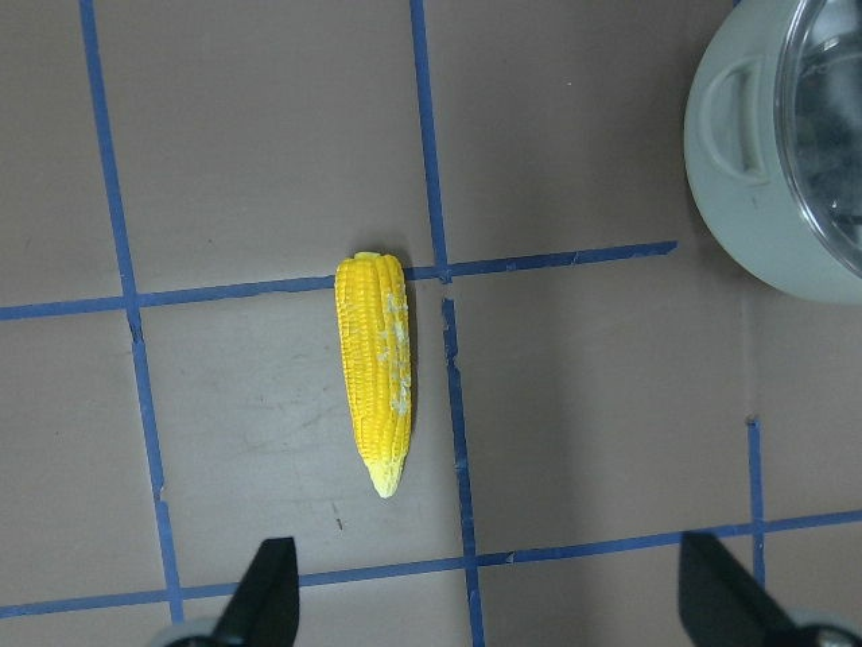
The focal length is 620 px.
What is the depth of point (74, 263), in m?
0.477
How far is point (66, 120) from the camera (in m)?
0.465
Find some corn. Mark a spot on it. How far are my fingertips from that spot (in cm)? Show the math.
Where the fingertips would meet: at (482, 549), depth ≈ 16.0 cm
Corn: at (369, 279), depth ≈ 44.5 cm
Forward = object depth - fingertip depth = 44.5 - 16.0 = 28.5 cm
Right of the fingertips ≈ -6.0 cm
Down from the fingertips ≈ -8.9 cm
Straight-line distance = sqrt(forward^2 + right^2 + down^2) = sqrt(28.5^2 + (-6.0)^2 + (-8.9)^2) = 30.5 cm
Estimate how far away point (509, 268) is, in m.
0.492
